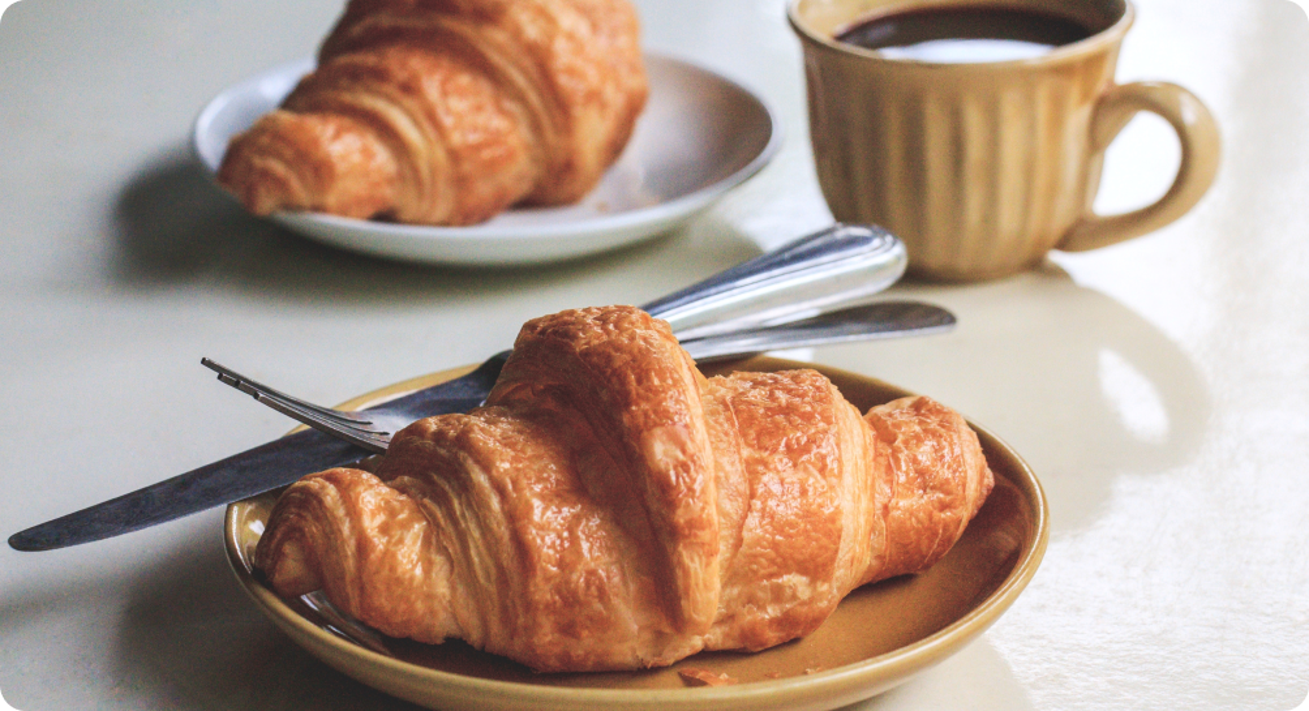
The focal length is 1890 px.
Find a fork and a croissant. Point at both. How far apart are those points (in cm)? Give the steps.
Fork: at (698, 348), depth: about 40.6 cm
Croissant: at (626, 505), depth: about 33.9 cm
Offset across the image: about 3.2 cm
Depth offset = 40.6 - 33.9 = 6.7 cm
Straight-line distance = sqrt(offset across the image^2 + depth offset^2) = sqrt(3.2^2 + 6.7^2) = 7.4 cm
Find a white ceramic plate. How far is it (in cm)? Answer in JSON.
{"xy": [622, 205], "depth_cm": 53.6}
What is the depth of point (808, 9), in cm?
49.0
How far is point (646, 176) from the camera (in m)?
0.554
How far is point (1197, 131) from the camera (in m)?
0.464
